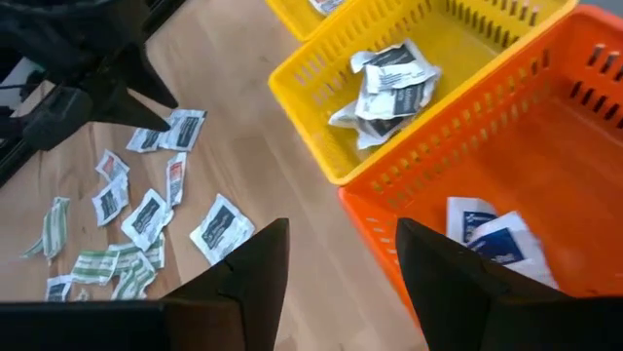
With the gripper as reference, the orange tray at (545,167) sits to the right.
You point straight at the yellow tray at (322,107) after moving 0.8 cm to the left and 1.6 cm up.
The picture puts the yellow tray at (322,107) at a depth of 26.3 cm.
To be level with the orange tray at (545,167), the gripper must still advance 7.6 cm.
